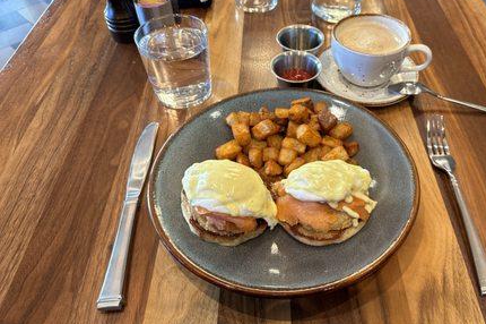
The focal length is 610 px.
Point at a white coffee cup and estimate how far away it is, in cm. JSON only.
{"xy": [373, 49], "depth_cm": 75.8}
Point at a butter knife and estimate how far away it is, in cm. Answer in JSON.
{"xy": [126, 222], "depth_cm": 60.8}
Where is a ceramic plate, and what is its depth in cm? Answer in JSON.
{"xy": [275, 245], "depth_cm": 57.6}
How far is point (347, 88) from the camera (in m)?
0.77
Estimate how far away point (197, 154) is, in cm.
65.3
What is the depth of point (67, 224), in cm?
61.8
